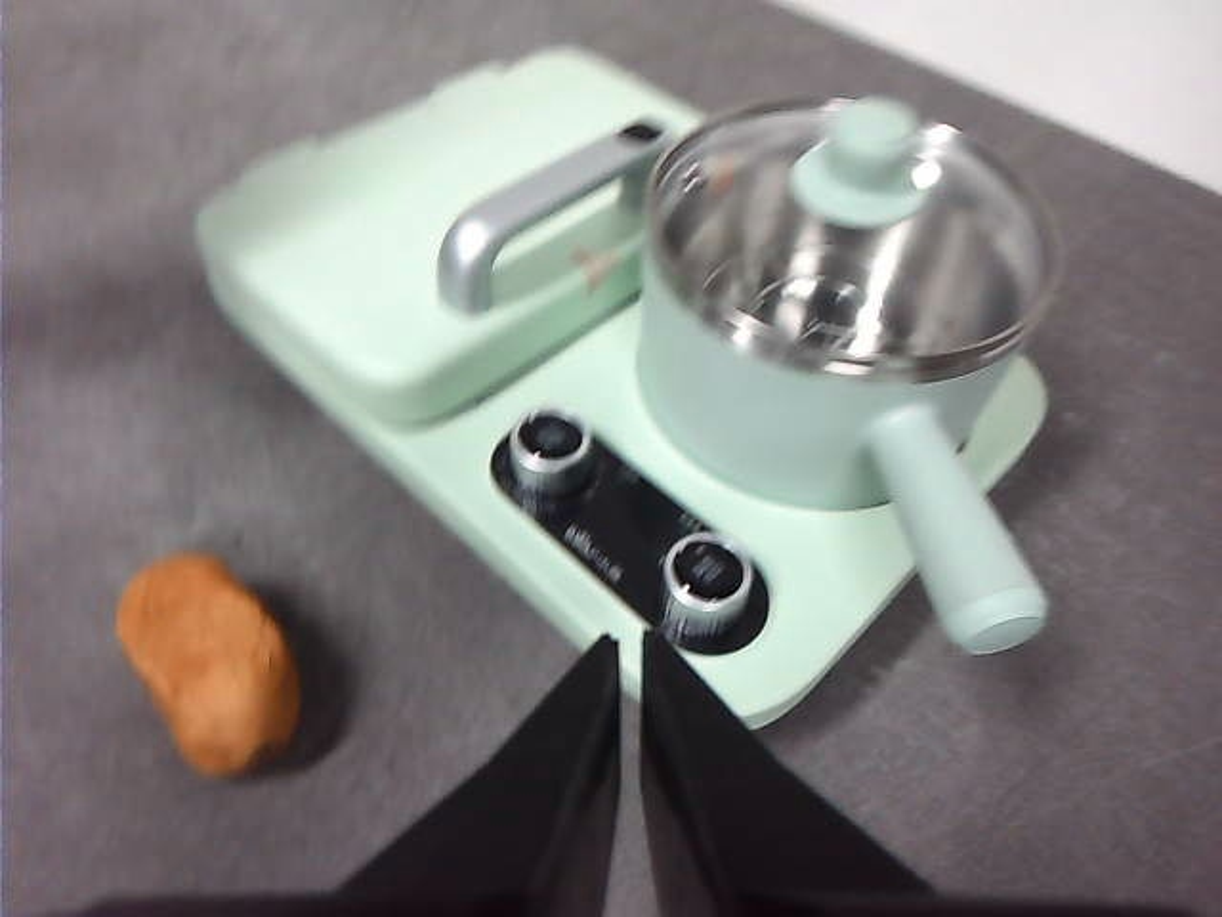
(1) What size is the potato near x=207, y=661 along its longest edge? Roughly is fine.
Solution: I'd put the potato near x=207, y=661 at 4 inches.
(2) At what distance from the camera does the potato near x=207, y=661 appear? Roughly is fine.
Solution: Roughly 12 inches.
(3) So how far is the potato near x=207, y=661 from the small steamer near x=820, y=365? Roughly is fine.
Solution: Just about 10 inches.
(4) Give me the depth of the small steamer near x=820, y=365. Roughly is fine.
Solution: I'd estimate 12 inches.
